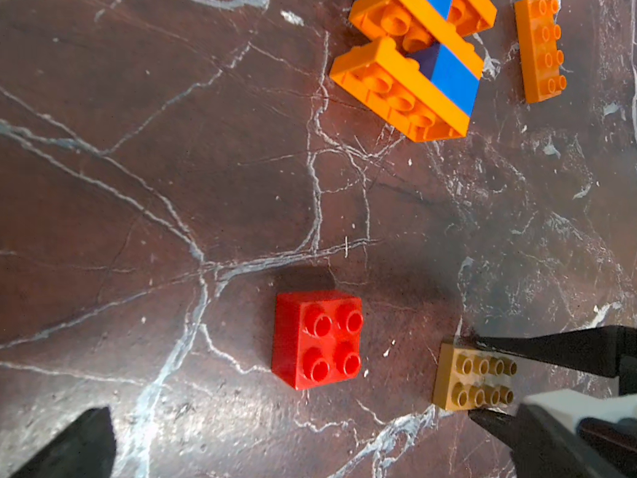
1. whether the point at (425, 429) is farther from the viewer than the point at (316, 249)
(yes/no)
yes
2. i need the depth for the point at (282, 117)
About 17.1 centimetres from the camera.
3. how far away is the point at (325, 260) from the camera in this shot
19.2 centimetres or so.
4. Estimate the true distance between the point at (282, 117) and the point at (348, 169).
Around 4.2 centimetres.
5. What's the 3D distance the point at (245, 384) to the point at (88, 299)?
It comes to 6.9 centimetres.
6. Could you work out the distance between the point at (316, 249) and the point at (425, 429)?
I'd say 12.5 centimetres.
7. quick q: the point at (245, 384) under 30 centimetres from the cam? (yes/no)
yes
